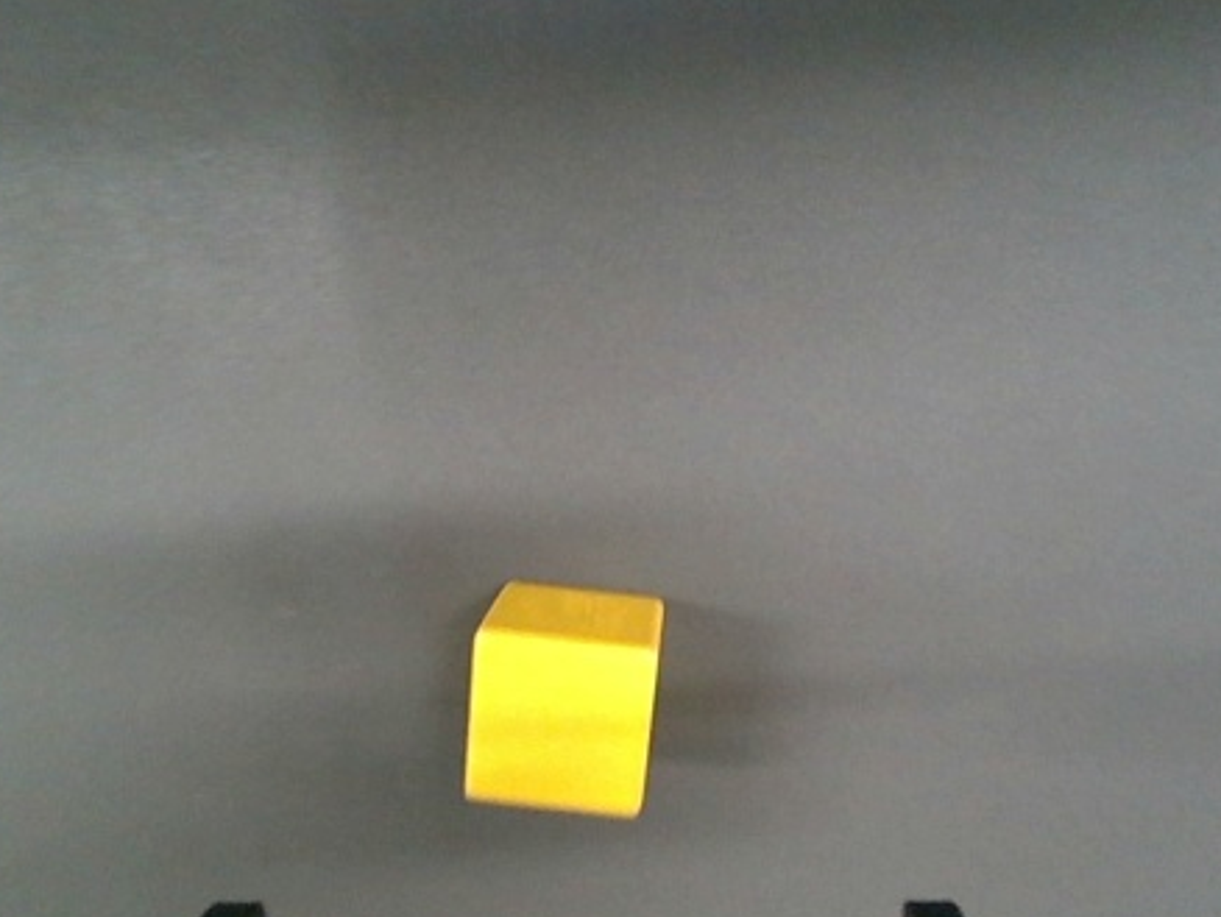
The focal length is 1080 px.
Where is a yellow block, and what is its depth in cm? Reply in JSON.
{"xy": [561, 653], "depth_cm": 27.9}
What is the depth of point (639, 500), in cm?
32.6
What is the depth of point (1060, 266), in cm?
30.7
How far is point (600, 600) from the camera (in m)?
0.322
